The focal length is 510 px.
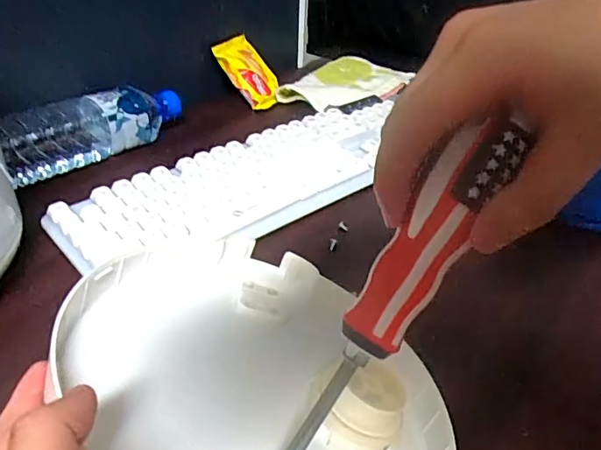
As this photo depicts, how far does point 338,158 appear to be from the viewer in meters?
0.52

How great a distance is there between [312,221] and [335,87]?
302 mm

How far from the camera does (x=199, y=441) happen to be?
233mm

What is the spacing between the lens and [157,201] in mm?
438

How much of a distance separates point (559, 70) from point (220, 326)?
222mm

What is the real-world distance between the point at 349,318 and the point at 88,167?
423 millimetres

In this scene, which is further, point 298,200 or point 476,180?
point 298,200

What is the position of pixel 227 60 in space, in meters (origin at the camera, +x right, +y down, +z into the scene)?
(-0.094, -0.212, 0.661)

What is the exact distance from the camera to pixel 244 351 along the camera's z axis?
298mm

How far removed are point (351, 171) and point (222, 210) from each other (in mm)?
144

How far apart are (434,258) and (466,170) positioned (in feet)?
0.11

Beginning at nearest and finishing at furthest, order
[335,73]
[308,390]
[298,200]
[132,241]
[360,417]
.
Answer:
[360,417]
[308,390]
[132,241]
[298,200]
[335,73]

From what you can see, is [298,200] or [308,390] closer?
[308,390]

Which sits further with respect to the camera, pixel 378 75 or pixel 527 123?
pixel 378 75

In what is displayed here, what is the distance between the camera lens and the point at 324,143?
0.54m

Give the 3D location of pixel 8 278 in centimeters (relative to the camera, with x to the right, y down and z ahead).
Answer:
(-22.1, 4.1, 38.8)

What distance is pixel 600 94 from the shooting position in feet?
0.59

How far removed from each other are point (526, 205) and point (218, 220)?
28.7cm

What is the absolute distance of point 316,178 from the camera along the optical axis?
19.08 inches

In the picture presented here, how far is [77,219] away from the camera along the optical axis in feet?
1.37

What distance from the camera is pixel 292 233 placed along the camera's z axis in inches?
17.50

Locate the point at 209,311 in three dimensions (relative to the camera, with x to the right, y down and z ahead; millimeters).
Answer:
(-56, 53, 318)

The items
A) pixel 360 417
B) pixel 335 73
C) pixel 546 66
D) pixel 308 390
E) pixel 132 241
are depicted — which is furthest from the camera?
pixel 335 73
